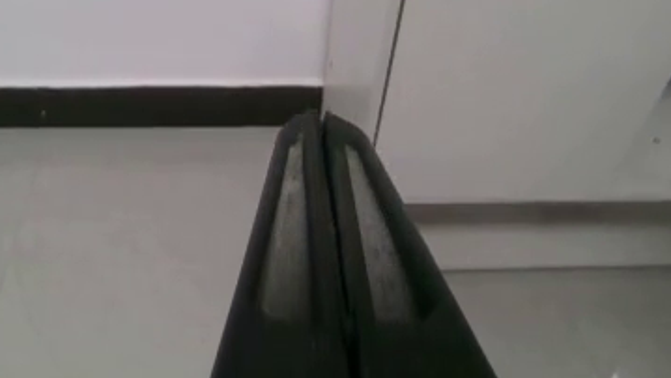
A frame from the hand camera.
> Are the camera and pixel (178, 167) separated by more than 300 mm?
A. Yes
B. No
A
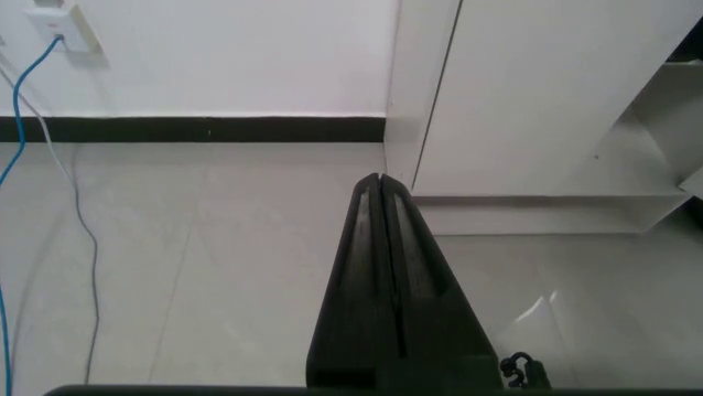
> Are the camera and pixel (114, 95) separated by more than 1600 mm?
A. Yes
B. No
B
